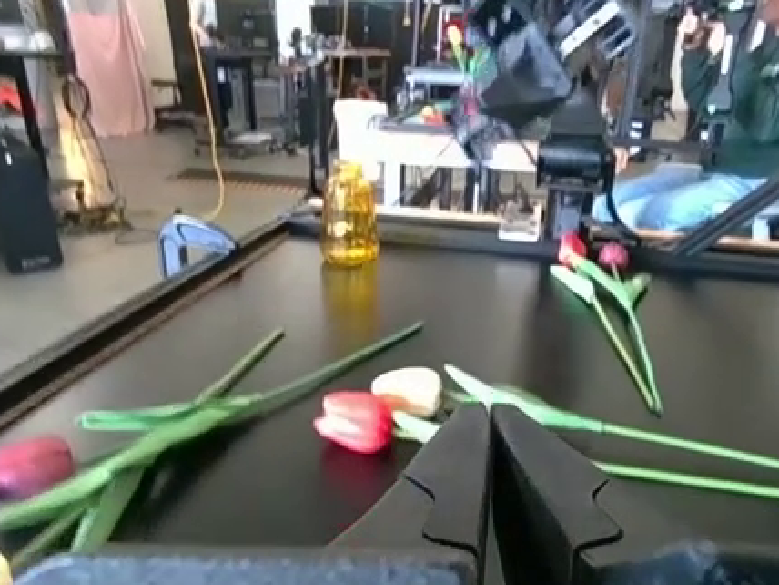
To grasp the red tulip at (355, 425), the gripper must open about 1.8 inches.
The estimated depth of the red tulip at (355, 425) from the camera is 14.0 inches.
